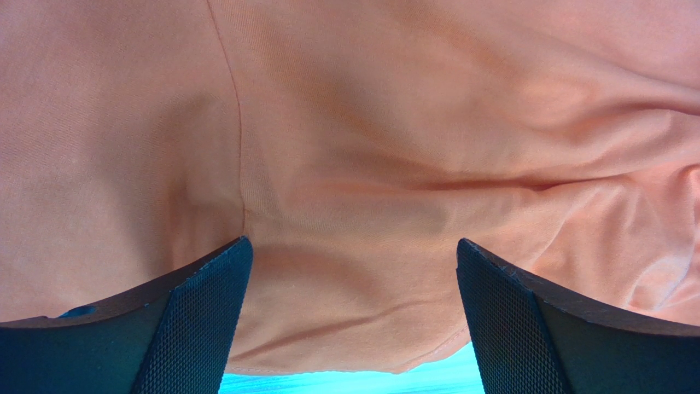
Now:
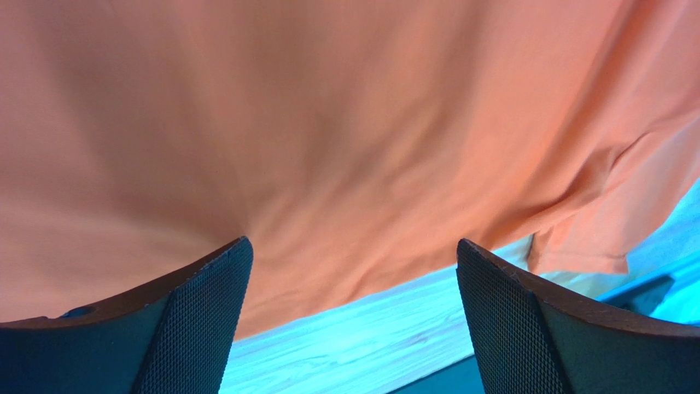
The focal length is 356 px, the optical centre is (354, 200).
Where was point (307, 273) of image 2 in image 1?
[569, 235]
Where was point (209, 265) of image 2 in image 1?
on the gripper
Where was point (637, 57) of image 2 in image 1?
out of view
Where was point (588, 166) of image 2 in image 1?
out of view
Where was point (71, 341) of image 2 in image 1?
on the gripper
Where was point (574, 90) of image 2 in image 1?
out of view
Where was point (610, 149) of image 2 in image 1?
out of view
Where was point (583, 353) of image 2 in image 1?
on the gripper
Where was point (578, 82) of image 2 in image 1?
out of view
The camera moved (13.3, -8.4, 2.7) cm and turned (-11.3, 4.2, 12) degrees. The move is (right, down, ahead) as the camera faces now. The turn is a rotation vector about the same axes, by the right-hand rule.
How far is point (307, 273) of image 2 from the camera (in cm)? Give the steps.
Same point in image 1: (569, 235)
Lens distortion: small
Without the rotation = (569, 235) rotated by (11.3, -4.2, -12) degrees = (533, 123)
Disparity in x = 533 - 307 = 226 px
Pixels from centre = 533 - 354 = 179 px
Depth = (focal length × move right - pixels from centre × move ahead) / disparity = (356 × 13.3 - 179 × 2.7) / 226 = (4734.8 - 483.3) / 226 = 4251.5 / 226 = 18.8 cm
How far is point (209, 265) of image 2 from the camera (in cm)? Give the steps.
Same point in image 1: it moves with the camera, so can't triangulate
Depth ≈ 10.9 cm
